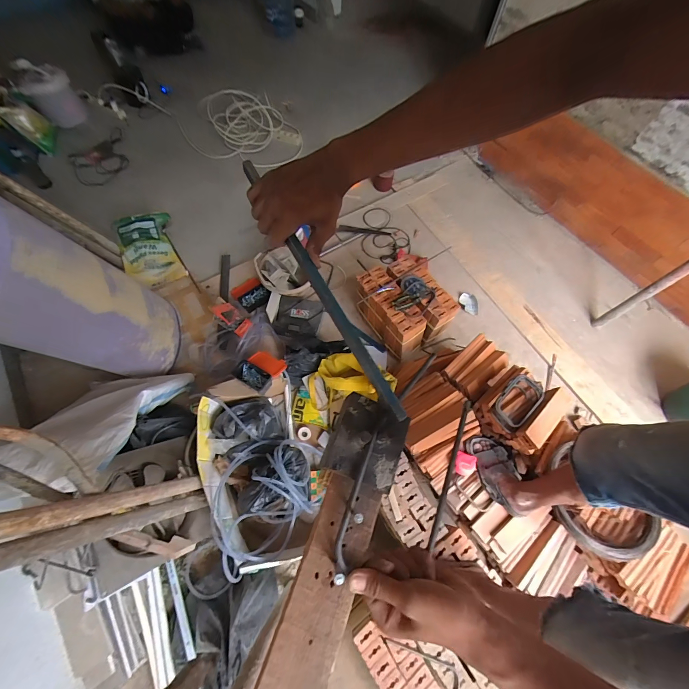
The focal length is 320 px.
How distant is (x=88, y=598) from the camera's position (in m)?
0.878

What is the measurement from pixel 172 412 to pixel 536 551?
4.405ft

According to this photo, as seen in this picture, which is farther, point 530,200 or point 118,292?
point 530,200

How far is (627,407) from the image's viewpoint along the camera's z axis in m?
1.350

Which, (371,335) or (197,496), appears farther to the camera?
(371,335)

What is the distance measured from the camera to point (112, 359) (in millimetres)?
1108

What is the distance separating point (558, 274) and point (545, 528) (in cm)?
122.9

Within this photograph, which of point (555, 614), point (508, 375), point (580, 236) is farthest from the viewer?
point (580, 236)

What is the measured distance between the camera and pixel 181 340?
4.515ft

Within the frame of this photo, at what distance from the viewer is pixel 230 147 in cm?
194.2

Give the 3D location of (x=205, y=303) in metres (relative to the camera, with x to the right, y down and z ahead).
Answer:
(-0.653, -0.194, 1.498)

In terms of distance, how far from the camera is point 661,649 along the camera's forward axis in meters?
0.412

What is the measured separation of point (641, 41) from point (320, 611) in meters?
0.533

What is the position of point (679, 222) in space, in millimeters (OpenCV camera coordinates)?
(1492, -546, 1423)

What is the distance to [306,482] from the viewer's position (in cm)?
110.9

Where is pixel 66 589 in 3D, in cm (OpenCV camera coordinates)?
(-78.9, 69.6, 90.6)

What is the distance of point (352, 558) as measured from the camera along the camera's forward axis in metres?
0.322

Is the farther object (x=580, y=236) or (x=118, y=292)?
(x=580, y=236)

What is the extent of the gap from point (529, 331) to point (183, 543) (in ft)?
5.297

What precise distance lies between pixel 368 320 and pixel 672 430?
40.17 inches

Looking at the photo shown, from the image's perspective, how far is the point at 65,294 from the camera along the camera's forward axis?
95.3 cm

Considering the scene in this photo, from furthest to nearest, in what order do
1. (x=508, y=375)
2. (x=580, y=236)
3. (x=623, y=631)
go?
(x=580, y=236)
(x=508, y=375)
(x=623, y=631)

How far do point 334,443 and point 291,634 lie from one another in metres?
0.171
